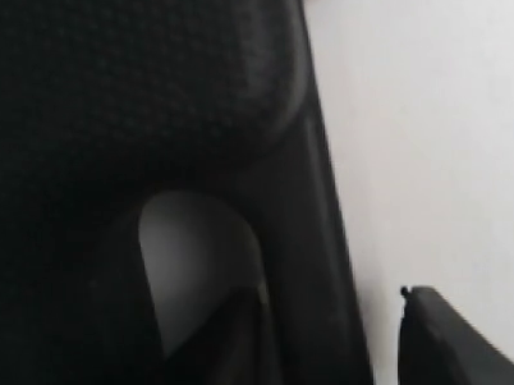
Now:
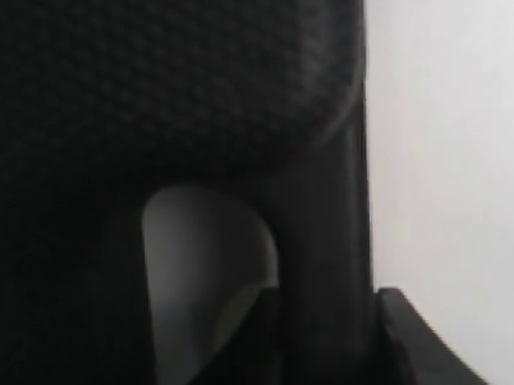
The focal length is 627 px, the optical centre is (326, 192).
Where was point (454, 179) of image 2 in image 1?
[502, 110]
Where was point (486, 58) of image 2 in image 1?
out of view
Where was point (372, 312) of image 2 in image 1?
on the gripper
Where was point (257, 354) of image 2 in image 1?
on the gripper
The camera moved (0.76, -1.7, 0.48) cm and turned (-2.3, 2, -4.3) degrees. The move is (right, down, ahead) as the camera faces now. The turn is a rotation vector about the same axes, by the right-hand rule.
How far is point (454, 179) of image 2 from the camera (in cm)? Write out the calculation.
Same point in image 1: (502, 110)
Lens distortion: small
Corrected for the turn = (502, 110) rotated by (2.3, -2, 4.3) degrees = (486, 98)
Shift in y = 98 - 179 = -81 px
Pixels from centre = 98 - 192 = -94 px
Depth = (focal length × move down - pixels from centre × move ahead) / shift = (627 × (-1.7) - (-94) × 0.48) / (-81) = (-1065.9 - (-45.12)) / (-81) = -1020.78 / (-81) = 12.6 cm
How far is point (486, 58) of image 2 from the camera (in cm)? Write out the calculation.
Same point in image 1: out of view, so can't triangulate
Depth by eye ≈ 12.1 cm
